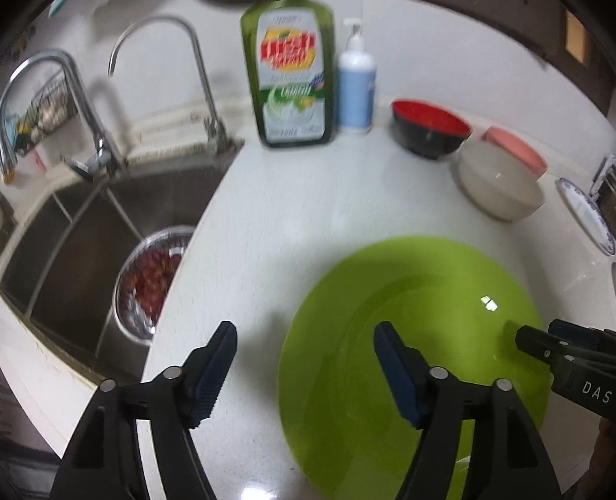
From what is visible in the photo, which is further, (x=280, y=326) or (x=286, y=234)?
(x=286, y=234)

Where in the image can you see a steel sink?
(72,251)

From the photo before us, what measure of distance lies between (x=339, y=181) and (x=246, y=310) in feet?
0.549

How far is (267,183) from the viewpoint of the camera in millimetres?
258

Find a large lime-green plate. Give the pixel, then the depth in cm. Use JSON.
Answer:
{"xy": [427, 330], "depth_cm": 15.0}

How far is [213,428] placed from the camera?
115mm

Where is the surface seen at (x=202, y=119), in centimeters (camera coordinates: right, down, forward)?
(-18.7, -23.7, 36.0)

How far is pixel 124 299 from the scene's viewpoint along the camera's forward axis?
13.52 inches

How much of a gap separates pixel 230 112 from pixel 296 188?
235mm

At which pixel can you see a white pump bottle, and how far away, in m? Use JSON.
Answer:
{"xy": [356, 93], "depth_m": 0.268}

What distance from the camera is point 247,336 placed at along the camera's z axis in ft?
0.509

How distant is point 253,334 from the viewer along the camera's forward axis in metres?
0.156

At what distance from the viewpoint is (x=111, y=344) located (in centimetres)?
32.2

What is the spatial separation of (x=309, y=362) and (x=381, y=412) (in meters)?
0.056

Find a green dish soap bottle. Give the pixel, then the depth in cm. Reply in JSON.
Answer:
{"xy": [289, 73], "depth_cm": 21.7}

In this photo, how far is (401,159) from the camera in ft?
0.930

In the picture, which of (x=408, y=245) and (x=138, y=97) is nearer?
(x=408, y=245)

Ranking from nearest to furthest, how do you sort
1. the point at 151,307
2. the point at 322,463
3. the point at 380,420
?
the point at 322,463
the point at 380,420
the point at 151,307

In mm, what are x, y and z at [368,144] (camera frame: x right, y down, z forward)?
(85, -148, 309)

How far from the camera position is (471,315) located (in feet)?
0.488

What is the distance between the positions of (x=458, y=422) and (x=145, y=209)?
53.1 centimetres
